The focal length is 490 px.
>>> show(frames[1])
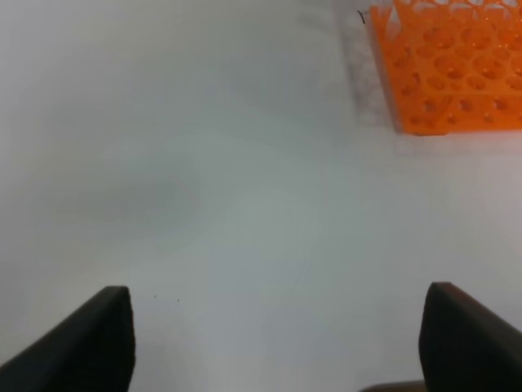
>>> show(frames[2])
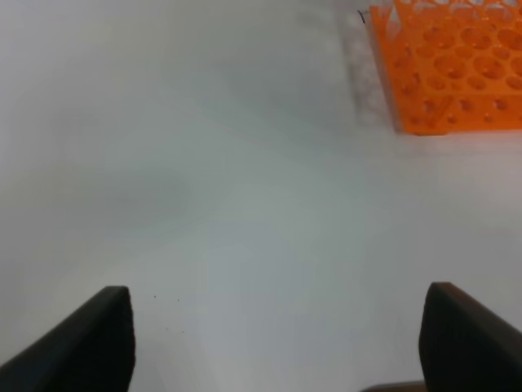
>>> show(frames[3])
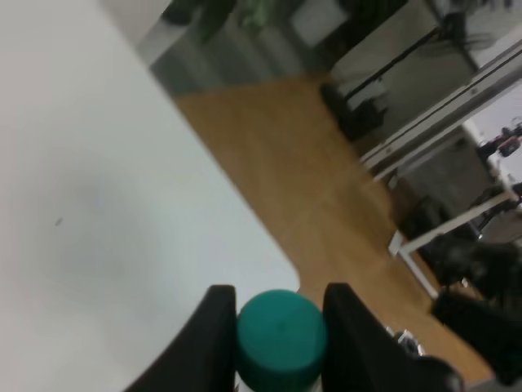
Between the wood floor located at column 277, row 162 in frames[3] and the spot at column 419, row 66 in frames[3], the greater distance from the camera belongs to the spot at column 419, row 66 in frames[3].
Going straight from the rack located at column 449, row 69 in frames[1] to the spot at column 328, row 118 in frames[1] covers 10.7cm.
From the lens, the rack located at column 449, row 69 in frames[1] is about 41.9cm away.
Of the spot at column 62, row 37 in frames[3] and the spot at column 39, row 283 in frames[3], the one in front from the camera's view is the spot at column 39, row 283 in frames[3].
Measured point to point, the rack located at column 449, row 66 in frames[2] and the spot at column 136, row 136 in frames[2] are 26.8cm apart.
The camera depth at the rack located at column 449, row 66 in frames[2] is 42.3cm.
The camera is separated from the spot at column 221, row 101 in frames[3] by 257.8cm.
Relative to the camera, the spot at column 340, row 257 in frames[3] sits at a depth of 257.5cm.
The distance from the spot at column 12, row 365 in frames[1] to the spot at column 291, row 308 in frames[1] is 26.6cm.
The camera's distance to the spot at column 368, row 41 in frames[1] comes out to 49.6cm.
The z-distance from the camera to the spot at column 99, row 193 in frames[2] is 37.2cm.
